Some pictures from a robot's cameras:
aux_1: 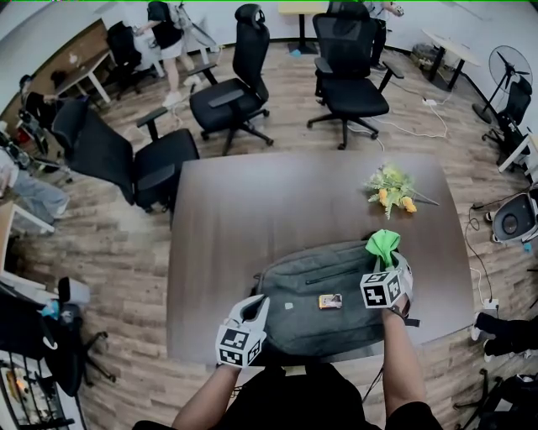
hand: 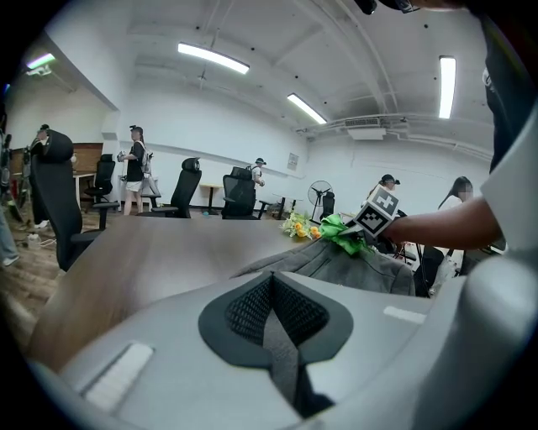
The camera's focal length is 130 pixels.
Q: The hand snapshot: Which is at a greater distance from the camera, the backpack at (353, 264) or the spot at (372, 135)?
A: spot at (372, 135)
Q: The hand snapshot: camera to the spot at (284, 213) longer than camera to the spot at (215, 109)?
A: Yes
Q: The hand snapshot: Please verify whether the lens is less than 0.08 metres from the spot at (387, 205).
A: No
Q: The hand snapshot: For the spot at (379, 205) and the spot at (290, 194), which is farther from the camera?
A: spot at (290, 194)
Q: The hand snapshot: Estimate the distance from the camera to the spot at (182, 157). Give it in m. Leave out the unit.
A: 2.48
